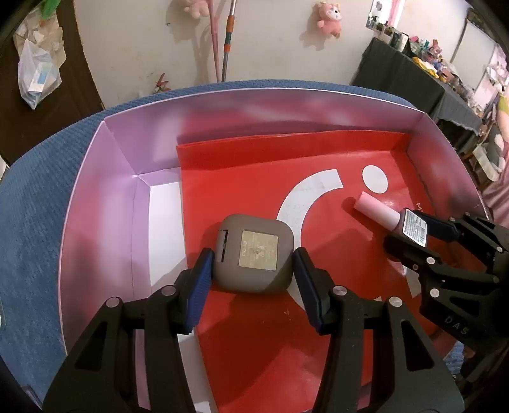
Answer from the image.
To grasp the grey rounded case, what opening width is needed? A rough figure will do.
0.04 m
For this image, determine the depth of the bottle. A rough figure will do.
0.13 m
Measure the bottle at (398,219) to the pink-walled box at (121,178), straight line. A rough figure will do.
0.22 m
